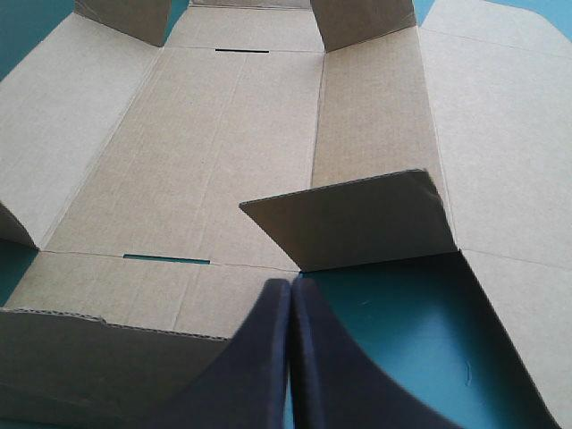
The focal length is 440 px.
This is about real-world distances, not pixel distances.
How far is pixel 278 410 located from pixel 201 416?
0.011m

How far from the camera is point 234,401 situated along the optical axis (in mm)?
65

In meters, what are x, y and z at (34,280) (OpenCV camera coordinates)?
(-0.156, 0.054, 0.278)

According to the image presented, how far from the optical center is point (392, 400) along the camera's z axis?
2.64 inches

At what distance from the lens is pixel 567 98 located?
37.0 cm

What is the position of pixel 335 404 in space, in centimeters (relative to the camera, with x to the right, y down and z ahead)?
(0.7, 3.1, 6.5)

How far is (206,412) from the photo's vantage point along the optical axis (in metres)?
0.062

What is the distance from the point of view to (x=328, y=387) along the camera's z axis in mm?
70

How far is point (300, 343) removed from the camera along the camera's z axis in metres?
0.088

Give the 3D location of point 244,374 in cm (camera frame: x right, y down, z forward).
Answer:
(-0.7, 3.0, 7.4)

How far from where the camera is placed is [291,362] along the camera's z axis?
101 mm

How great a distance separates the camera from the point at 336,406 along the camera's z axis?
0.212 ft

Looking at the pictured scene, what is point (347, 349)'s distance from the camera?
8.4 centimetres
